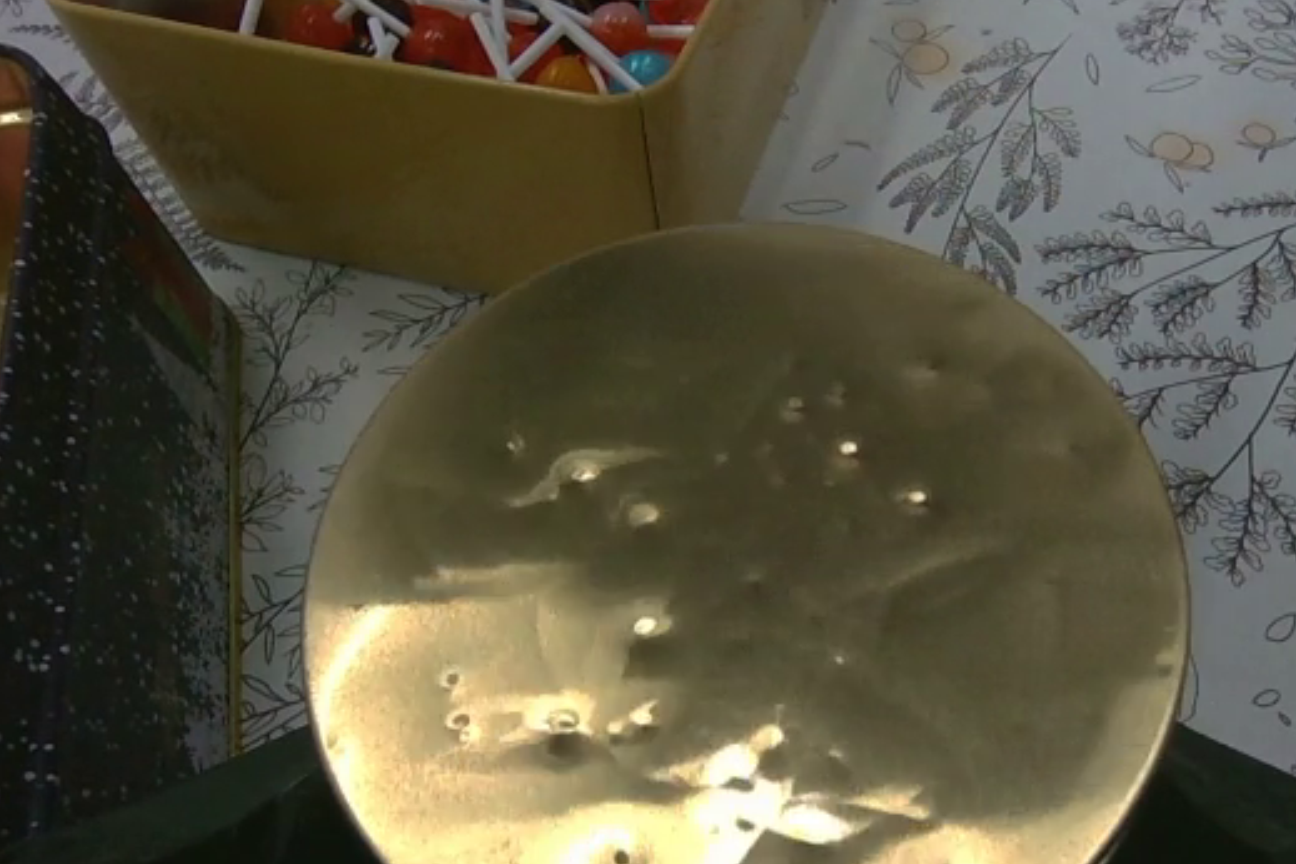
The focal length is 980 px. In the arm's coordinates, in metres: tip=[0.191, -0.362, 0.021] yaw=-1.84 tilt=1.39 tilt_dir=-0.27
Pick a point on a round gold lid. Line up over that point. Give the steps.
Round gold lid: pixel (747, 593)
Spot straight below the gripper: (760, 671)
Error right in the image ≈ -0.001 m
Error up in the image ≈ -0.018 m (measured parallel to the ground, though from here the point appears above the landing spot)
Image right, in the arm's axes = (cos(yaw), sin(yaw)) = (cos(-1.84), sin(-1.84)) = (-0.266, -0.964)
Image up, in the arm's axes = (-sin(yaw), cos(yaw)) = (0.964, -0.266)
Move = error right * image right + error up * image up = -0.001 * (-0.266, -0.964) + (-0.018) * (0.964, -0.266) = (-0.017, 0.006) m
Target = tip + move = (0.191, -0.362) + (-0.017, 0.006) = (0.174, -0.356) m
Length of the move = sqrt((-0.017)^2 + 0.006^2) = 0.018 m
Lined up to begin with (within 0.02 m)? 0.018 < 0.02, so yes
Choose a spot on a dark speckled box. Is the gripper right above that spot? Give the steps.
Dark speckled box: pixel (116, 558)
Spot straight below the gripper: (760, 671)
Error right in the image ≈ -0.085 m
Error up in the image ≈ 0.004 m
Image right, in the arm's axes = (cos(yaw), sin(yaw)) = (cos(-1.84), sin(-1.84)) = (-0.266, -0.964)
Image up, in the arm's axes = (-sin(yaw), cos(yaw)) = (0.964, -0.266)
Move = error right * image right + error up * image up = -0.085 * (-0.266, -0.964) + 0.004 * (0.964, -0.266) = (0.026, 0.081) m
Target = tip + move = (0.191, -0.362) + (0.026, 0.081) = (0.217, -0.281) m
Length of the move = sqrt(0.026^2 + 0.081^2) = 0.085 m
Lined up (within 0.02 m)? 0.085 >= 0.02, so no
